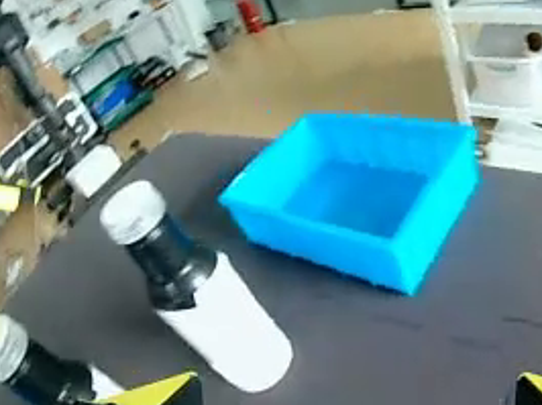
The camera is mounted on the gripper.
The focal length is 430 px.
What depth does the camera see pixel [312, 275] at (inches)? 17.0in
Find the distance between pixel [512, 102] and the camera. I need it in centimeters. 136.1cm
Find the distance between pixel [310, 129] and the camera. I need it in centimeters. 53.5cm
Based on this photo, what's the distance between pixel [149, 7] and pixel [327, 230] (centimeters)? 483.1cm
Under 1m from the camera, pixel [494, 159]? No
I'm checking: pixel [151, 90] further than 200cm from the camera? Yes
